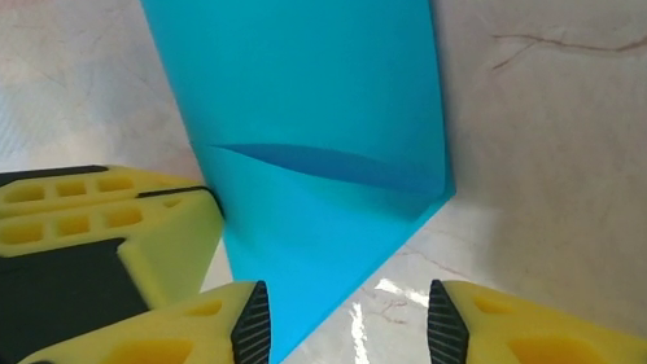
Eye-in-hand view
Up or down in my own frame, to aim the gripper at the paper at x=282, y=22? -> up
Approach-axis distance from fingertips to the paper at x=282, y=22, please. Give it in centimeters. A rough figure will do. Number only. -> 4
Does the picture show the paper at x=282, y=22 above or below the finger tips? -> above
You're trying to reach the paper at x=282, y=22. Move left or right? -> left
